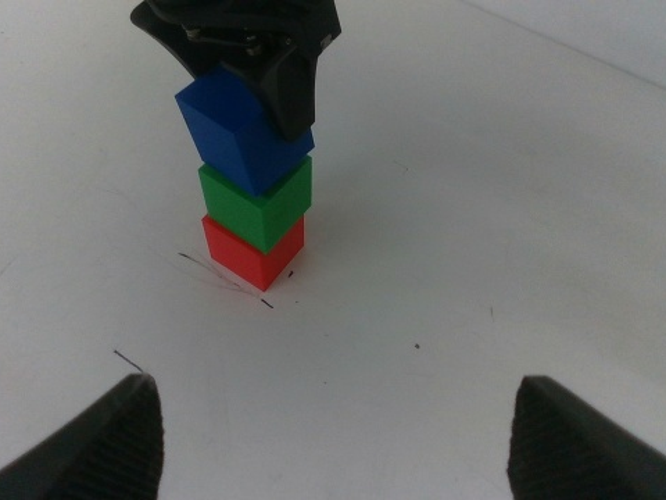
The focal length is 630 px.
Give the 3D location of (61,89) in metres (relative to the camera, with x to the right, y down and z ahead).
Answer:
(-0.245, -0.145, 0.557)

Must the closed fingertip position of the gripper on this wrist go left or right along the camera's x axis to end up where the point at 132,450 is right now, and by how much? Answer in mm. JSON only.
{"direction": "left", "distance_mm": 33}

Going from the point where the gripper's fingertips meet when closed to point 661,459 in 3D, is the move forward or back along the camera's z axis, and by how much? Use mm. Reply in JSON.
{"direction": "back", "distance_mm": 30}

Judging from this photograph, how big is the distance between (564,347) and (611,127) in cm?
22.0

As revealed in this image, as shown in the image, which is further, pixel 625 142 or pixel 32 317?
pixel 625 142

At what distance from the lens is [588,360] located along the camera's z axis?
1.384 ft

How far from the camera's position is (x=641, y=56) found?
0.570m

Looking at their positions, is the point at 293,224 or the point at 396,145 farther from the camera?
the point at 396,145

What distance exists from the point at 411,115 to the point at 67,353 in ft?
1.100

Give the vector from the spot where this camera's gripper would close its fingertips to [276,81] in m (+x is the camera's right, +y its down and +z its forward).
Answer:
(-0.026, -0.110, 0.168)

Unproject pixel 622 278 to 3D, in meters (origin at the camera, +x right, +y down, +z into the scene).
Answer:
(0.204, 0.020, 0.459)

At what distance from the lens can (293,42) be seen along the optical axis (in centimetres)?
28.2

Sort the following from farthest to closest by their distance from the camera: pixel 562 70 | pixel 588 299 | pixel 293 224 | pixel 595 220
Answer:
pixel 562 70 > pixel 595 220 > pixel 588 299 > pixel 293 224

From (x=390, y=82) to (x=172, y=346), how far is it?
30.9cm

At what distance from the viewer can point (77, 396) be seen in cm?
39.7

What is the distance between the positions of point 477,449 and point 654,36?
15.37 inches

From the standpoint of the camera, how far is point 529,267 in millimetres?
462

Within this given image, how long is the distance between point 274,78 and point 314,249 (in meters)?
0.197

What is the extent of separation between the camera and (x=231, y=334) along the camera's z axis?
1.393ft

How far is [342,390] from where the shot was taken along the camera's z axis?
404mm

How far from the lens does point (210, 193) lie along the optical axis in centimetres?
38.6

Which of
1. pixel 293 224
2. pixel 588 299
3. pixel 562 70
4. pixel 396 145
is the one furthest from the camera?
pixel 562 70

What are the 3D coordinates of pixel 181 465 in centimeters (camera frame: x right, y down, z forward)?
(-9.2, 13.1, 37.5)

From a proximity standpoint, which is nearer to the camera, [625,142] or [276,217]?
[276,217]

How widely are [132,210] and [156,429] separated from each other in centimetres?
39.5

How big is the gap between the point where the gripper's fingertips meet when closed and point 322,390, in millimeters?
291

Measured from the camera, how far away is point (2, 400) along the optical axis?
15.51 inches
